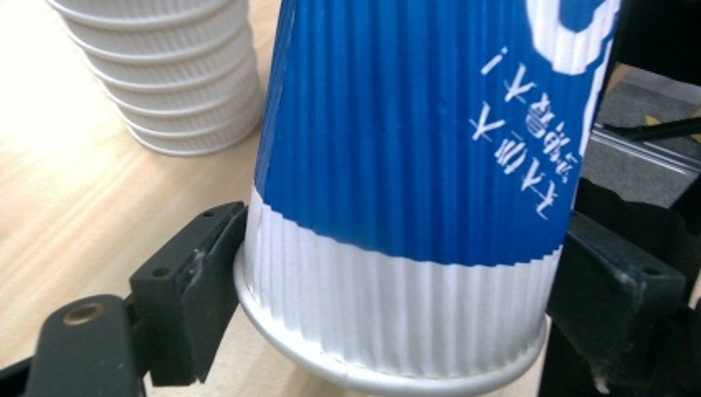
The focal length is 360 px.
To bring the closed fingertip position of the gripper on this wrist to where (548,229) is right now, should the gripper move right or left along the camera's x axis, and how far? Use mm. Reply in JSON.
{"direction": "right", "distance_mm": 24}

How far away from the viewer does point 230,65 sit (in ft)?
0.56

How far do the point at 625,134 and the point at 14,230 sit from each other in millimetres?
1515

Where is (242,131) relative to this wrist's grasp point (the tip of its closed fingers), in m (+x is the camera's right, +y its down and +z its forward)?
(-0.071, -0.046, 0.090)

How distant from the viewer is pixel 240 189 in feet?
0.62

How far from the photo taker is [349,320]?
0.06 m

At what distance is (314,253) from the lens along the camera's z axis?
0.202 ft

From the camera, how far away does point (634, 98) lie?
140.7 centimetres

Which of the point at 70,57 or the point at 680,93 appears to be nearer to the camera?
the point at 70,57

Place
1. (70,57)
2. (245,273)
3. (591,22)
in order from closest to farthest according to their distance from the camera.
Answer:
1. (591,22)
2. (245,273)
3. (70,57)

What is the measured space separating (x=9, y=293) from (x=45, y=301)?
0.02 m

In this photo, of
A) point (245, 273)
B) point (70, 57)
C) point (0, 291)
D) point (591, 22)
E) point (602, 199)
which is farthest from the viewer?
point (602, 199)

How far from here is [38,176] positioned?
0.599 feet

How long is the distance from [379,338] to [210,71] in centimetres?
14.6

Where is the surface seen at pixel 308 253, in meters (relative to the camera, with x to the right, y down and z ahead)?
(-0.007, 0.010, 0.062)

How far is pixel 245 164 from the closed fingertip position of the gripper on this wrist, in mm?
111

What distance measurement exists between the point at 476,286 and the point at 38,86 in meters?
0.27

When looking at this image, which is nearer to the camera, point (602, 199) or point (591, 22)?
point (591, 22)

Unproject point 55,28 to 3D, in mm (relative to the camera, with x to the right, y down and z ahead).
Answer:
(-203, -117, 245)

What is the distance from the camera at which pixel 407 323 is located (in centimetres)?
6.1

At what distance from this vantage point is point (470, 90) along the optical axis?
0.05 meters

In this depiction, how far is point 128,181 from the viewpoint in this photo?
186 millimetres

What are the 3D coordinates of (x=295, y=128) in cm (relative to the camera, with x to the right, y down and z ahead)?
(-0.9, -1.2, 5.9)

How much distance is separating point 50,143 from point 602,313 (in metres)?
0.25

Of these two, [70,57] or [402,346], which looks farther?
[70,57]

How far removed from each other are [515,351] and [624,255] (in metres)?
0.03

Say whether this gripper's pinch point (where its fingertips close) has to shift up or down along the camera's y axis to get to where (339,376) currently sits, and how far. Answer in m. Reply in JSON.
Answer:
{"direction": "down", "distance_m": 0.024}
